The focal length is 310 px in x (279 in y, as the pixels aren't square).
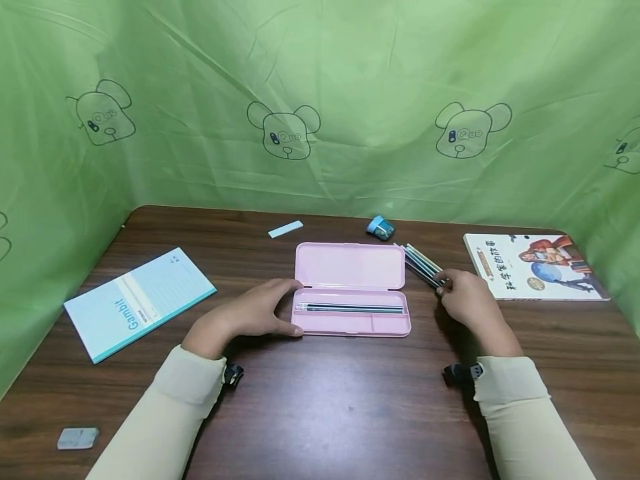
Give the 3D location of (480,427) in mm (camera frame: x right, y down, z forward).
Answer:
(227, 293, 437)

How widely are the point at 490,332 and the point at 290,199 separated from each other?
17.75 inches

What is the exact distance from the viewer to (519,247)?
0.656 metres

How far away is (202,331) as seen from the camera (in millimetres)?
397

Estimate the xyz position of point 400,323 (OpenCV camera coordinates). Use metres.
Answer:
(0.137, 0.158, 0.526)

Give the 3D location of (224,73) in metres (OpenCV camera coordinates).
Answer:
(-0.142, -0.274, 0.461)

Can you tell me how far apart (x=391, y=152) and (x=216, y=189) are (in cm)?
37.0

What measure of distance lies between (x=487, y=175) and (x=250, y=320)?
1.725ft

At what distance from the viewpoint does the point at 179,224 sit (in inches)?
26.97

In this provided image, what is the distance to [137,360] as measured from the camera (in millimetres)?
483

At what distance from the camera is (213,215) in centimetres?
71.1

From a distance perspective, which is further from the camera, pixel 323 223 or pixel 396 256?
pixel 323 223

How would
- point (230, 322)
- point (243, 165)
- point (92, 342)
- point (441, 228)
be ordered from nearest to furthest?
point (230, 322)
point (92, 342)
point (243, 165)
point (441, 228)

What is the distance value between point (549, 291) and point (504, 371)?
294 mm

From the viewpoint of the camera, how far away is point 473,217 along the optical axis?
2.256ft

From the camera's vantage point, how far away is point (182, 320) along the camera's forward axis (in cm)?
53.0

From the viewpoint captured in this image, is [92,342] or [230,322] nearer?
[230,322]

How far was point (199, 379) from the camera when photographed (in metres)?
0.369

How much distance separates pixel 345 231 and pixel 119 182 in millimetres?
464

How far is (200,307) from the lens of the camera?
1.803 feet

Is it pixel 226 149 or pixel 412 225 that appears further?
pixel 412 225

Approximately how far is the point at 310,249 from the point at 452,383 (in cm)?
32.9

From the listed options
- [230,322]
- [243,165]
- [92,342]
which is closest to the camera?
[230,322]
